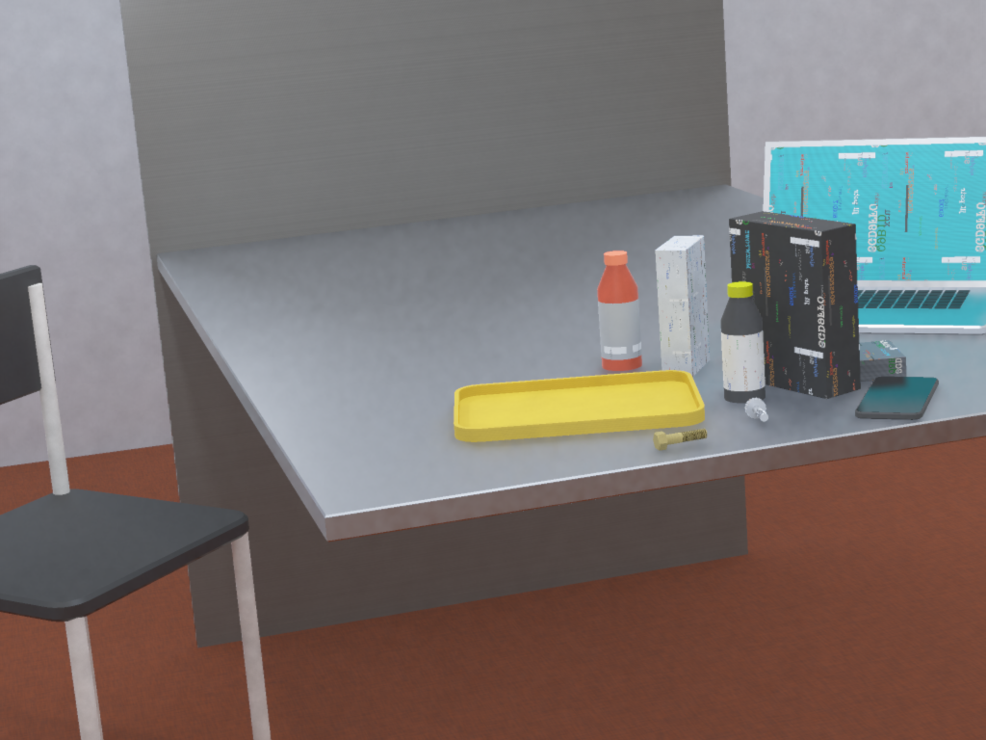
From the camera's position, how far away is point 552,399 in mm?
2466

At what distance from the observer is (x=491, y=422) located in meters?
2.38

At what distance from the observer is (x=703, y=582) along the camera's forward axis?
13.124 feet

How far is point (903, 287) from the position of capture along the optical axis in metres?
2.88

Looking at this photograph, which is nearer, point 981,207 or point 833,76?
point 981,207

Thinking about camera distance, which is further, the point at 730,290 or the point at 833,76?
the point at 833,76

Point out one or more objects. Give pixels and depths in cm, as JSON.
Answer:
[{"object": "bolt", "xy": [756, 409], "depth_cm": 230.9}, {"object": "bottle", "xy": [619, 315], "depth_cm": 256.9}]

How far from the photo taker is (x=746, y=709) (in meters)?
3.40

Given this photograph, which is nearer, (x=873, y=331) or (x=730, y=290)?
(x=730, y=290)

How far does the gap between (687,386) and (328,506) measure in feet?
1.84

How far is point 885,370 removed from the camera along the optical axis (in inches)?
96.27

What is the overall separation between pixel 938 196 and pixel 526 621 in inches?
53.84

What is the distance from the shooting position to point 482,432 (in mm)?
2316

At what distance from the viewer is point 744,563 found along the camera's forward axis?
4089mm

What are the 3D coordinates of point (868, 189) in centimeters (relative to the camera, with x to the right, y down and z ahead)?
(55.2, -26.6, 291.3)

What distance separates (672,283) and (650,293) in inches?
20.65

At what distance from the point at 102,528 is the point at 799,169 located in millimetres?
1228

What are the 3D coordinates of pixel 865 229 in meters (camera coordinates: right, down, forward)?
(0.547, -0.206, 2.910)
